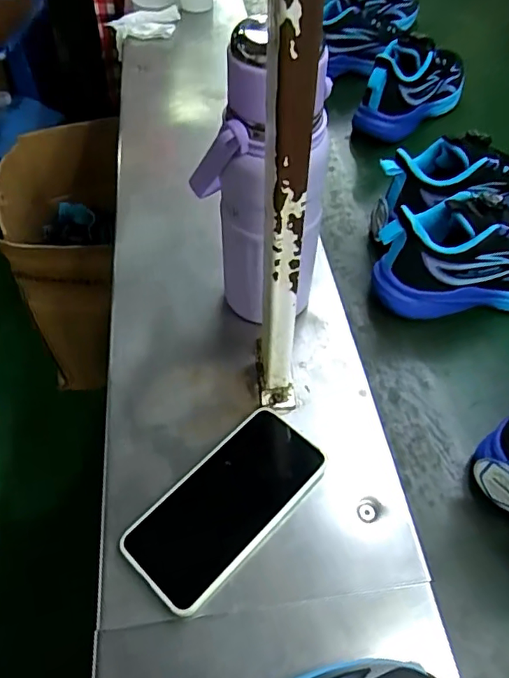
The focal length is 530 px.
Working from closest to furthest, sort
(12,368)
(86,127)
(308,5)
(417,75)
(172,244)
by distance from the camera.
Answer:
(308,5) < (172,244) < (417,75) < (86,127) < (12,368)

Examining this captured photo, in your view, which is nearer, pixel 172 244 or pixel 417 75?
pixel 172 244

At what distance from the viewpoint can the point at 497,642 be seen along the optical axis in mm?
375

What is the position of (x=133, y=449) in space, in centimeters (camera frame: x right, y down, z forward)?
(-10.2, 9.3, 44.4)

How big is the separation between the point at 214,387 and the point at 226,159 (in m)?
0.202

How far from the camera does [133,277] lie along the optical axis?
1.913 ft

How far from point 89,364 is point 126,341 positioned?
73.2 cm

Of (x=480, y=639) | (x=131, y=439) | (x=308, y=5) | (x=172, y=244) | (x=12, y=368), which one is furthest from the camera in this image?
(x=12, y=368)

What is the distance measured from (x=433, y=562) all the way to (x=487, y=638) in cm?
5.9

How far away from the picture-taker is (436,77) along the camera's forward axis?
2.511 ft

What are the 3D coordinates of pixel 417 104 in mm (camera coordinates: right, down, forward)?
(235, -339, 759)

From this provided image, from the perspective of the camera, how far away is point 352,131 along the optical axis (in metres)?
0.793

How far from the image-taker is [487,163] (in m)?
0.562

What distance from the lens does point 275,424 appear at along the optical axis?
1.468ft

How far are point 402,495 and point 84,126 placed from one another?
1.088m

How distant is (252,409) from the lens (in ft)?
1.514

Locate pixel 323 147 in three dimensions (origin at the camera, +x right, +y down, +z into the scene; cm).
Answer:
(5.2, -14.6, 40.0)

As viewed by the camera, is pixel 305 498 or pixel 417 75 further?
pixel 417 75

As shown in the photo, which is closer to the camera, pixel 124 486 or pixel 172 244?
pixel 124 486

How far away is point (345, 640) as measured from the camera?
35.1cm

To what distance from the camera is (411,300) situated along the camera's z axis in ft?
1.790

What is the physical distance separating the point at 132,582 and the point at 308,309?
29.9 cm

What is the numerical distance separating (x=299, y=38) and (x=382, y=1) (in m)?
0.895
